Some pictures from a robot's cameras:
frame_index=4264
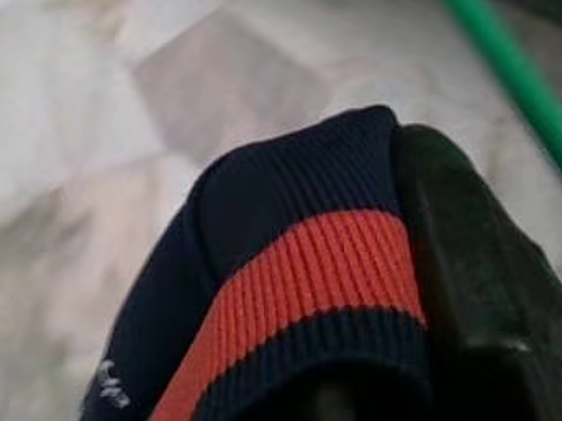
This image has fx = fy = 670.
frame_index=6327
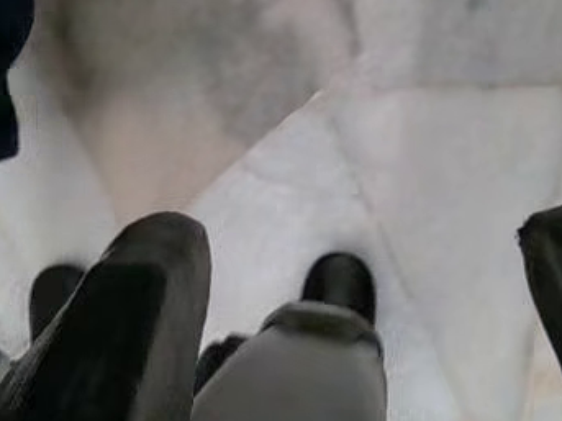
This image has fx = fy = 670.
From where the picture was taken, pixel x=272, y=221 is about sixty-four centimetres away.
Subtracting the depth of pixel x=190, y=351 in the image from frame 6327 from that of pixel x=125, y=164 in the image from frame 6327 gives fifty-six centimetres.
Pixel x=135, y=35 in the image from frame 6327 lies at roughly sixty-four centimetres from the camera.
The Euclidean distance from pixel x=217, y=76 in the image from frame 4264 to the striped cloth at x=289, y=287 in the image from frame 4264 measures ninety-two centimetres.
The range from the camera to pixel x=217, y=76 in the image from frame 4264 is ninety-five centimetres.
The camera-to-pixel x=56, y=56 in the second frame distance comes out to sixty-five centimetres.
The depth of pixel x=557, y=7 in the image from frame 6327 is sixty centimetres.
